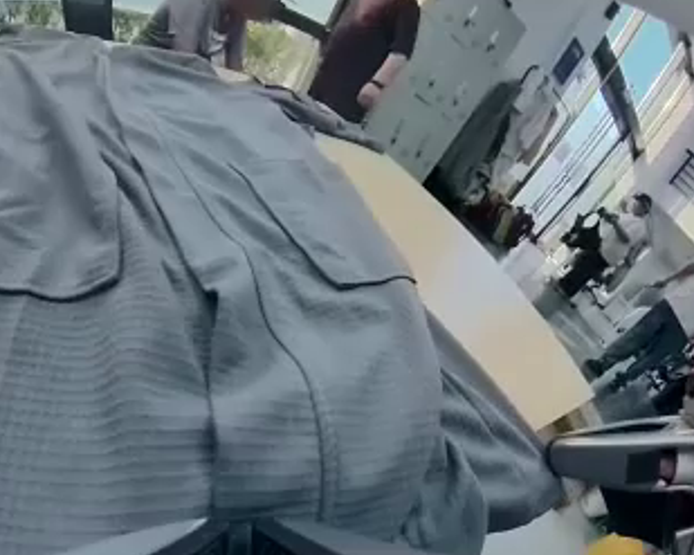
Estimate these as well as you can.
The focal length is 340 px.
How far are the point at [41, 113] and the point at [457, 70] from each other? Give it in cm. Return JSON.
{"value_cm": 255.2}
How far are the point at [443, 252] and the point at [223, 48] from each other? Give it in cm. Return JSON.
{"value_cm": 156.4}
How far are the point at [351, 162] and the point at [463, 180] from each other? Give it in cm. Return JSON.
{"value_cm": 292.6}
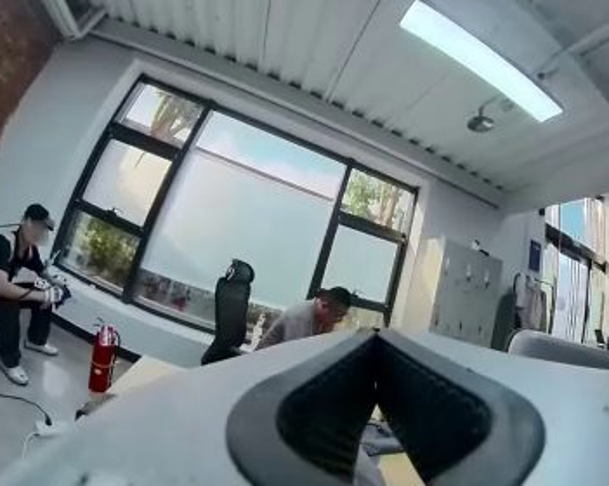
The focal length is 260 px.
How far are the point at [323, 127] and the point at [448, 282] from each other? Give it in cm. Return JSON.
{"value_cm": 192.1}
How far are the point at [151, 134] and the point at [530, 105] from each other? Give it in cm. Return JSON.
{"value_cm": 328.4}
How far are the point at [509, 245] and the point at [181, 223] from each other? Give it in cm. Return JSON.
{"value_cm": 387.6}
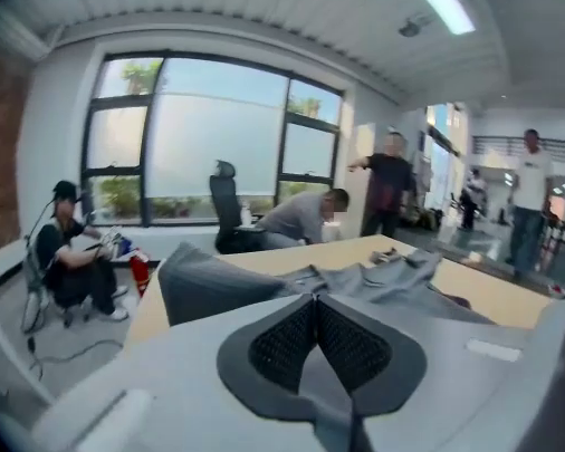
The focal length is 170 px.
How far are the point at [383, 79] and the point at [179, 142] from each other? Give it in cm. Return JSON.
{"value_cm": 309.2}
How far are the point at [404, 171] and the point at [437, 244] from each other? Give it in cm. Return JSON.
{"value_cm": 138.5}
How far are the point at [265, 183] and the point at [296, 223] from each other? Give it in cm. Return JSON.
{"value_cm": 116.3}
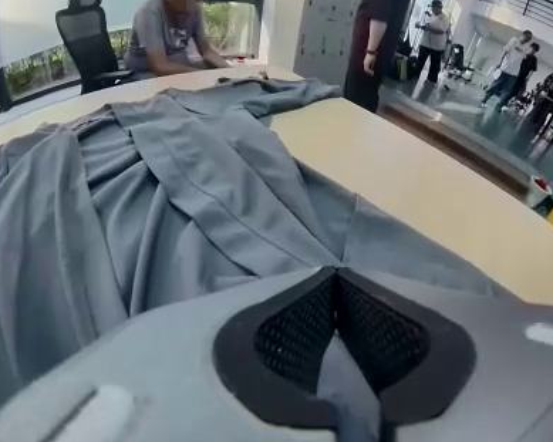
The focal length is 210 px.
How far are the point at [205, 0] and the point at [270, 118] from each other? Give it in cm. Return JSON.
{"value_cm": 213.0}
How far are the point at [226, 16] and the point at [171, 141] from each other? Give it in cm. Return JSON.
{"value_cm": 231.9}
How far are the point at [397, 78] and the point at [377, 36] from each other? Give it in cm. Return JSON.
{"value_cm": 245.3}
